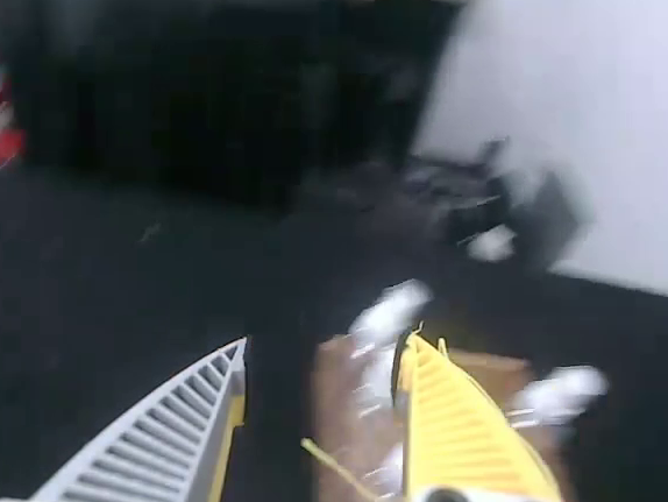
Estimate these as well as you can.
Find the distance between the spot at 62,395 and the camera. Measure in cm. Digits only.

42.4

how about the spot at 82,305, is it farther than 20 centimetres from the camera

yes

Between the spot at 488,214 and the spot at 642,355, what's closest to the camera?

spot at 642,355

